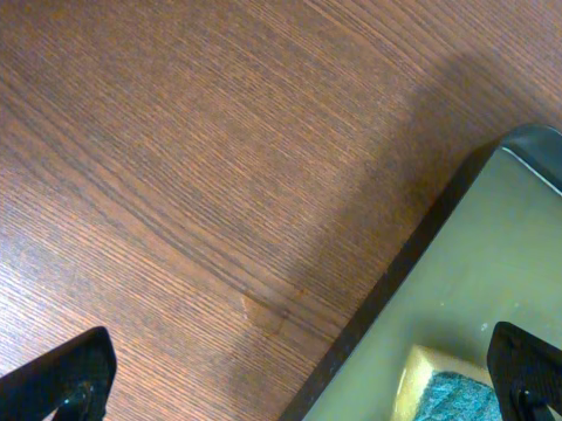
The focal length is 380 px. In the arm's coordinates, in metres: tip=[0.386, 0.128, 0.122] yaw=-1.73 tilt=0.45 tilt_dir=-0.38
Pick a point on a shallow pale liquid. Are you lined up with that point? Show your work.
Shallow pale liquid: at (520, 264)
Spot straight below the gripper: (280, 262)
Gap right in the image ≈ 0.153 m
Gap up in the image ≈ -0.002 m
Image right, in the arm's axes = (cos(yaw), sin(yaw)) = (cos(-1.73), sin(-1.73)) = (-0.159, -0.987)
Image up, in the arm's axes = (-sin(yaw), cos(yaw)) = (0.987, -0.159)
Move = gap right × image right + gap up × image up = 0.153 × (-0.159, -0.987) + (-0.002) × (0.987, -0.159) = (-0.026, -0.151) m
Target = tip + move = (0.386, 0.128) + (-0.026, -0.151) = (0.360, -0.023) m
Length of the move = √((-0.026)² + (-0.151)²) = 0.153 m
Lined up (within 0.02 m)? 0.153 ≥ 0.02, so no
